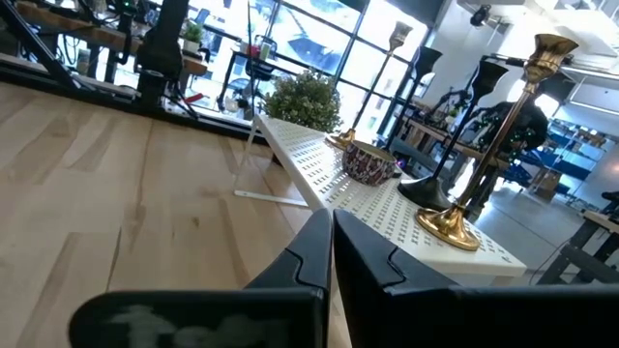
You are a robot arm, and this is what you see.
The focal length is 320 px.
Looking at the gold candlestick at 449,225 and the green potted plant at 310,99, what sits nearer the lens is the gold candlestick.
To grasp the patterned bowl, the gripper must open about 60 millimeters.
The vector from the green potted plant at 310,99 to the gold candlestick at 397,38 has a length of 228 millimeters.
